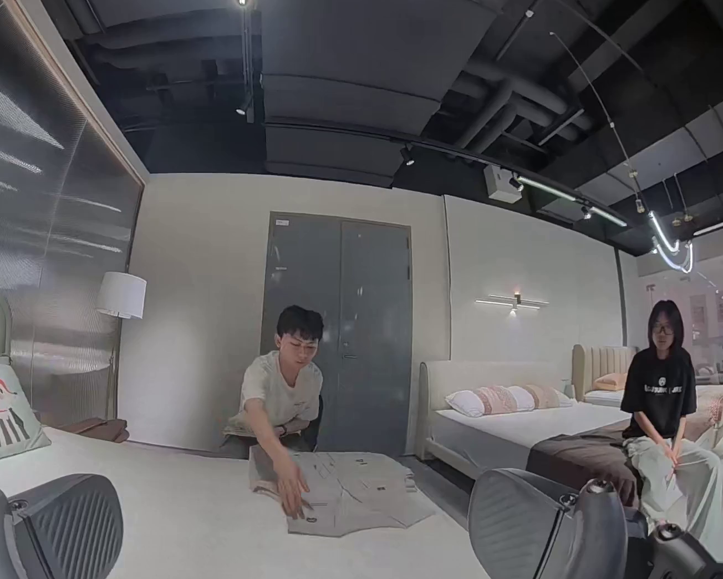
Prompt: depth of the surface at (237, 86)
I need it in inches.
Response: 109.2 inches

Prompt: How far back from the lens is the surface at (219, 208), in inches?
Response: 111.7 inches

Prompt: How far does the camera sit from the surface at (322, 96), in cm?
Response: 206.9 centimeters

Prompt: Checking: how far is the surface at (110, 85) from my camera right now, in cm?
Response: 222.1 centimeters

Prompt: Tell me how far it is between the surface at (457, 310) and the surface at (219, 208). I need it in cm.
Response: 263.7 centimeters

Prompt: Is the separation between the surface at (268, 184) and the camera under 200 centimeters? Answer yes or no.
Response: no

